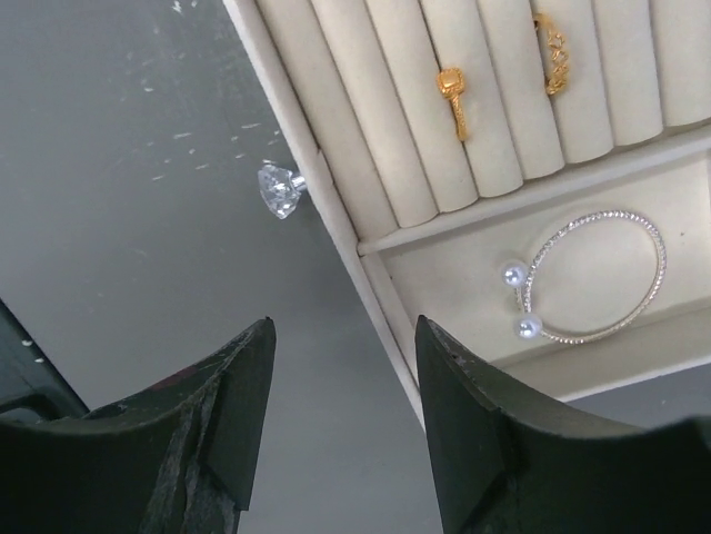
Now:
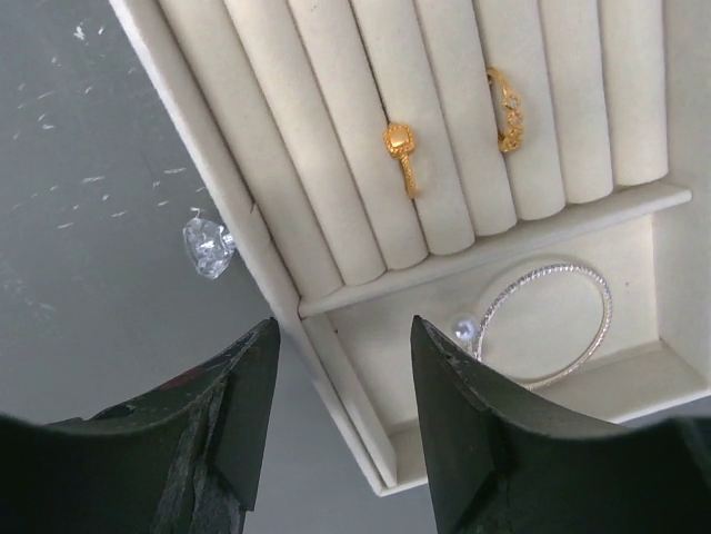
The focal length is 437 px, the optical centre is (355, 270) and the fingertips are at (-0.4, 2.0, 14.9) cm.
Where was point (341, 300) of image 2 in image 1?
[397, 239]
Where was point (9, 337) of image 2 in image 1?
[108, 279]
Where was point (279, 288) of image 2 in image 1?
[341, 225]
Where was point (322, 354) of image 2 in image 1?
[380, 295]
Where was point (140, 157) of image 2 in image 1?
[222, 114]
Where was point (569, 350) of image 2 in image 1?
[622, 303]
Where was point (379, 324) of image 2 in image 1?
[431, 271]
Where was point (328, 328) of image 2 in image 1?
[384, 274]
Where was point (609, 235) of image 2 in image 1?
[661, 182]
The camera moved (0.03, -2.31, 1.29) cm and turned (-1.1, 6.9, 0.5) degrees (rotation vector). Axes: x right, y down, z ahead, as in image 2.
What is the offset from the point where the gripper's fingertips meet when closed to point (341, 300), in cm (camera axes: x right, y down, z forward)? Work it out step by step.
Match in image 1: (397, 239)
Lens distortion: small
Corrected for the turn = (397, 239) rotated by (1.1, -6.9, -0.5) degrees = (344, 231)
Parallax in y = 231 - 300 = -69 px
Pixels from centre = 231 - 270 = -39 px
Depth = (focal length * move down - pixels from centre * move ahead) / parallax = (437 * (-2.31) - (-39) * 1.29) / (-69) = (-1009.47 - (-50.31)) / (-69) = -959.16 / (-69) = 13.9 cm
Right of the camera = (x - centre x) * depth / focal length = (341 - 355) * 13.9 / 437 = -0.4 cm
Down from the camera = (y - centre y) * depth / focal length = (300 - 270) * 13.9 / 437 = 1.0 cm
From the fingertips = (right, down, depth) - fingertips = (-0.4, 1.0, 13.9) - (-0.4, 2.0, 14.9) = (0.0, -1.0, -1.0) cm
Between the fingers? maybe
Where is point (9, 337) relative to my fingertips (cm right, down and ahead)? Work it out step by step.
Match in image 1: (108, 279)
Lens distortion: small
Corrected for the turn = (108, 279) rotated by (1.1, -6.9, -0.5) degrees = (33, 274)
Parallax in y = 274 - 337 = -63 px
Pixels from centre = 274 - 270 = 4 px
Depth = (focal length * move down - pixels from centre * move ahead) / parallax = (437 * (-2.31) - 4 * 1.29) / (-63) = (-1009.47 - 5.16) / (-63) = -1014.63 / (-63) = 16.1 cm
Right of the camera ~ -12.9 cm
Down from the camera ~ 2.5 cm
From the fingertips = (right, down, depth) - fingertips = (-12.9, 2.5, 16.1) - (-0.4, 2.0, 14.9) = (-12.5, 0.5, 1.2) cm
Between the fingers? no
